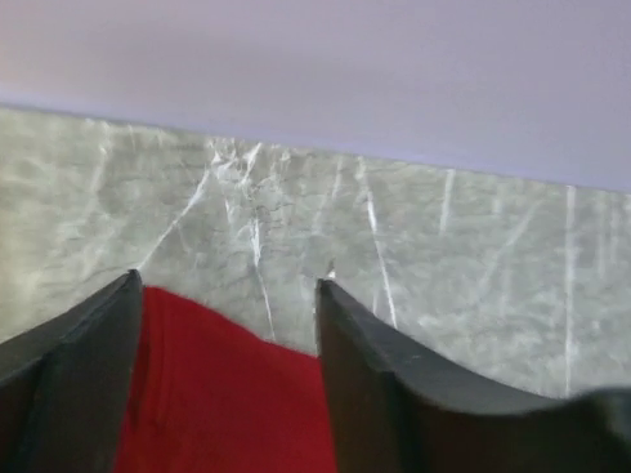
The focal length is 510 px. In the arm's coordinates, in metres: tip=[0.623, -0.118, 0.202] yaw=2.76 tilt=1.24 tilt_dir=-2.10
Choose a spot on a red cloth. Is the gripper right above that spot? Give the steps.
Red cloth: pixel (226, 450)
Where the gripper would land: (132, 342)
Error right in the picture ≈ 0.060 m
Error up in the picture ≈ -0.060 m
Picture right, in the arm's axes = (cos(yaw), sin(yaw)) = (cos(2.76), sin(2.76)) = (-0.928, 0.372)
Picture up, in the arm's axes = (-sin(yaw), cos(yaw)) = (-0.372, -0.928)
Move = error right * picture right + error up * picture up = 0.060 * (-0.928, 0.372) + (-0.060) * (-0.372, -0.928) = (-0.033, 0.078) m
Goal = tip + move = (0.623, -0.118) + (-0.033, 0.078) = (0.590, -0.040) m
Length of the move = sqrt((-0.033)^2 + 0.078^2) = 0.085 m
Lined up (within 0.02 m)? 0.085 >= 0.02, so no
